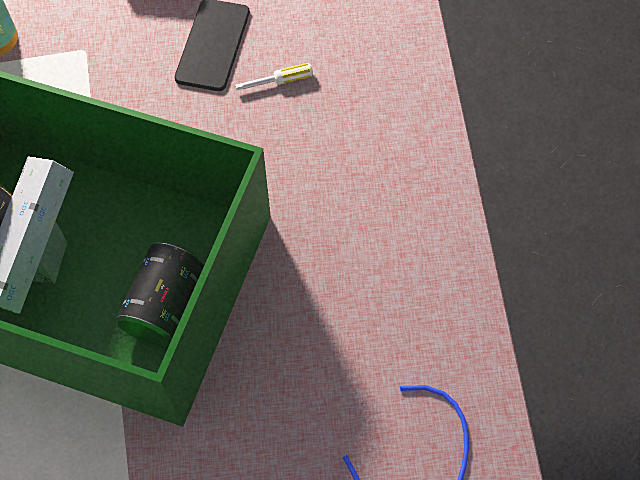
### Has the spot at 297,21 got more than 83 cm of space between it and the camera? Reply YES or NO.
YES

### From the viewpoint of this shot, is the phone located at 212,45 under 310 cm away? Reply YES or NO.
YES

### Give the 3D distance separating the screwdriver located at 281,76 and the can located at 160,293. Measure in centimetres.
about 39 cm

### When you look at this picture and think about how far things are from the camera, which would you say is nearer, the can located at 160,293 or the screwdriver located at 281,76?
the can

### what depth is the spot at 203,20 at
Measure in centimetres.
about 138 cm

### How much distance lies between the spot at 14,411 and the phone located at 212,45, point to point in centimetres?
about 58 cm

